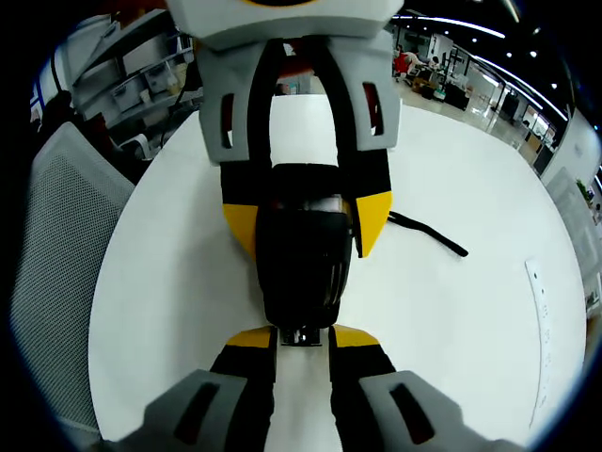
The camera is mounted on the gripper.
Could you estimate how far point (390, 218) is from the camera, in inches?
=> 7.0 in
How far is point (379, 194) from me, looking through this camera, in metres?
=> 0.098 m
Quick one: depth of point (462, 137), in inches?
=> 12.7 in
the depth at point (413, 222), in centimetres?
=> 17.5 cm
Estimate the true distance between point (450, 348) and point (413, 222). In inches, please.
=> 4.9 in
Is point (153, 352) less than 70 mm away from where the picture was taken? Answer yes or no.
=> no
